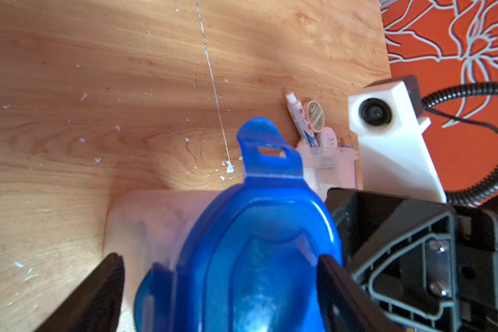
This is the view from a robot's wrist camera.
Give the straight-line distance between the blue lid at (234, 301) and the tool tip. 1.6 centimetres
